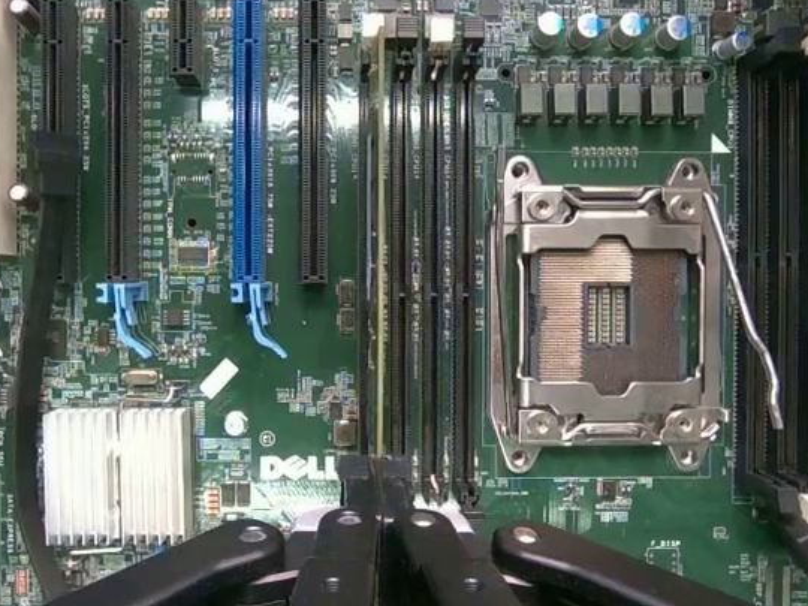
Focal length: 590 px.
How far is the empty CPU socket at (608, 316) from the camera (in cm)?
19.1
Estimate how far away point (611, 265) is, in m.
0.191
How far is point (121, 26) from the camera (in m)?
0.184
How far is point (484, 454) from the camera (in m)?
0.194
